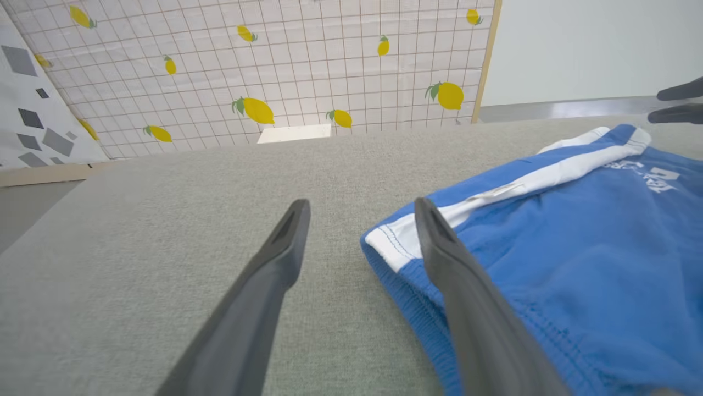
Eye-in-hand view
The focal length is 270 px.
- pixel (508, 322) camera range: 6.3 centimetres
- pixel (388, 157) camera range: 29.8 centimetres
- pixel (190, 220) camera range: 24.5 centimetres
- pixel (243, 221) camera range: 23.4 centimetres
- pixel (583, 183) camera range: 21.7 centimetres
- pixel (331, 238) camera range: 20.8 centimetres
